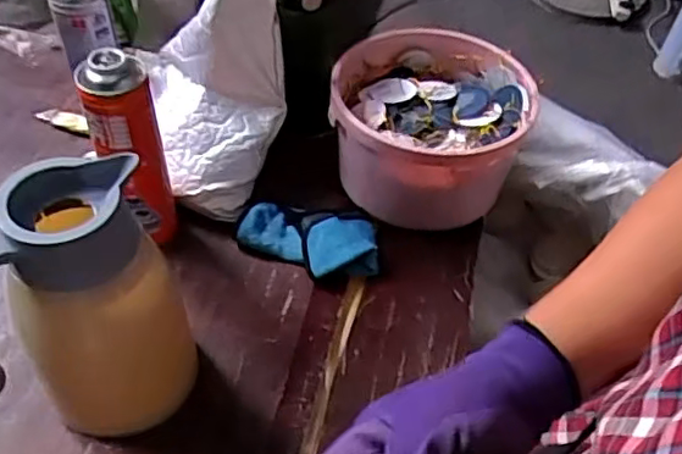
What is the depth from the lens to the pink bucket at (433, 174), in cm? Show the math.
Edge pixels: (329, 115), (538, 115)
Physical size across the line of sight ≈ 24.6 cm
Apparent size = 538 - 329 = 209 px
Focal length ≈ 700 px
Distance from the camera = focal length × physical size / apparent size = 700 × 24.6 / 209 = 82.4 cm
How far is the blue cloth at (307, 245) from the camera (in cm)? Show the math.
Edge pixels: (235, 235), (378, 250)
Physical size across the line of sight ≈ 16.2 cm
Apparent size = √((378 - 235)² + (250 - 235)²) = 144 px
Distance from the camera = focal length × physical size / apparent size = 700 × 16.2 / 144 = 78.8 cm
